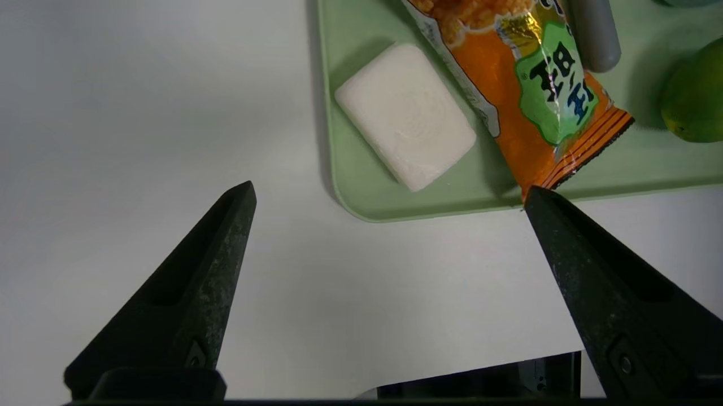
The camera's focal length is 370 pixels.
* **farther item, the spot at pixel (218, 214) vs the spot at pixel (56, 256):** The spot at pixel (56, 256).
* **the spot at pixel (96, 167) z distance from camera:** 23.6cm.
* **viewer distance to the spot at pixel (435, 306):** 29.4cm.
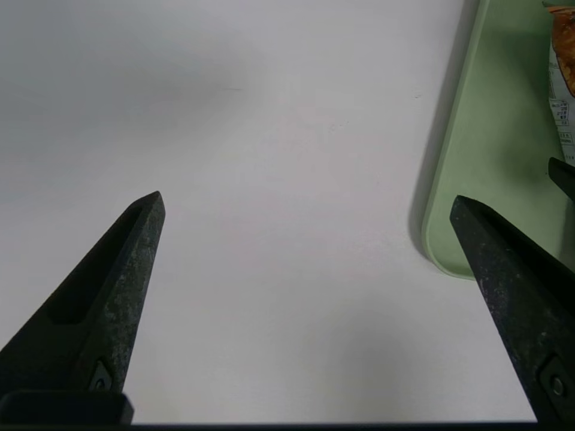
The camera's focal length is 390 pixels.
* **farther item, the spot at pixel (485, 401) vs the spot at pixel (143, 73):** The spot at pixel (485, 401).
* **the spot at pixel (126, 184) z distance from camera:** 25.4cm.
* **viewer distance to the spot at pixel (58, 360):** 6.5cm.
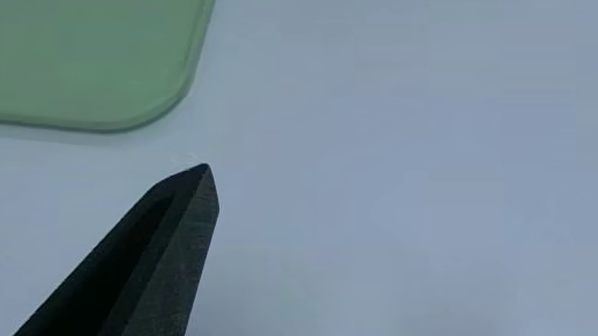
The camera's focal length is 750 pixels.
* **farther item, the spot at pixel (286, 298) vs the spot at pixel (306, 39):** The spot at pixel (306, 39).
* **the spot at pixel (125, 288) z distance from camera:** 9.4cm.
* **viewer distance to the spot at pixel (568, 134):** 33.0cm.
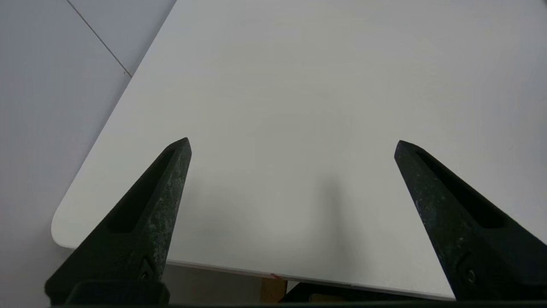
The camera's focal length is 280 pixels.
* **farther item, the spot at pixel (67, 199) vs the spot at pixel (322, 184):** The spot at pixel (67, 199).
* **the spot at pixel (326, 238) z distance from camera:** 17.2cm.
* **viewer distance to the spot at pixel (321, 136):** 21.5cm.
